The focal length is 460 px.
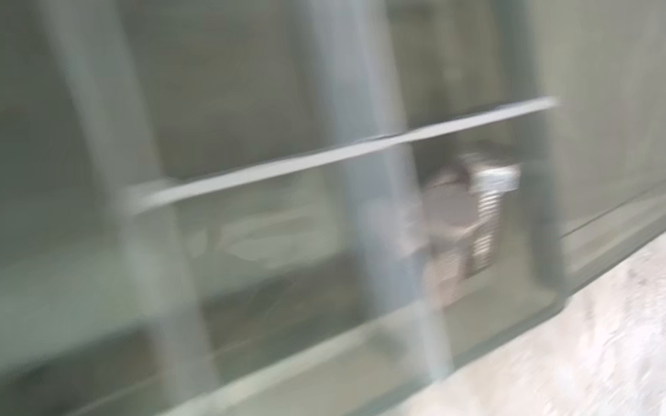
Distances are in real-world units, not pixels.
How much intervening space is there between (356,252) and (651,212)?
191mm

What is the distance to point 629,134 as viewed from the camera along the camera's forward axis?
9.10 inches

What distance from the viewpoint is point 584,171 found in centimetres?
22.1

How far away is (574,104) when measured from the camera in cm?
21.3

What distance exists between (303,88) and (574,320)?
18.0 cm

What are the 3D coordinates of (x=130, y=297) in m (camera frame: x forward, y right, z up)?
(0.156, -0.059, -0.025)

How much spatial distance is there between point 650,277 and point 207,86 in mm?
261

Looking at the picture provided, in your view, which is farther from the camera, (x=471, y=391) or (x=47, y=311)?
(x=471, y=391)

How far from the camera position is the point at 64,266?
14.9 cm

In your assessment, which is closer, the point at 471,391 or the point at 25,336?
the point at 25,336

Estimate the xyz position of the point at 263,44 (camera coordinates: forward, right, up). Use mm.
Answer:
(161, -22, 51)

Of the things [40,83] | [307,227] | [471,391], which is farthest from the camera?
[471,391]

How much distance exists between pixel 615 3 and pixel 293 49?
0.177 m

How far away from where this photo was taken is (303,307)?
17.6 cm

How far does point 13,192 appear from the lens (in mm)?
143

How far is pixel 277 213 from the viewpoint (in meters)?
0.168

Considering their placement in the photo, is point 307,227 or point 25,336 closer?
point 25,336

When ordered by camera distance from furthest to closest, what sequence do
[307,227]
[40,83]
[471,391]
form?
1. [471,391]
2. [307,227]
3. [40,83]

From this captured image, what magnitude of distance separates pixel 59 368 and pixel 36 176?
0.052m

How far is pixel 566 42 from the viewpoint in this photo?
207 millimetres

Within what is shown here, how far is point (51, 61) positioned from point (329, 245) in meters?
0.096

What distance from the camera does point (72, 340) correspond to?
0.152m

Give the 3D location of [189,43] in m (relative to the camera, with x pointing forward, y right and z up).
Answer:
(0.154, -0.042, 0.047)
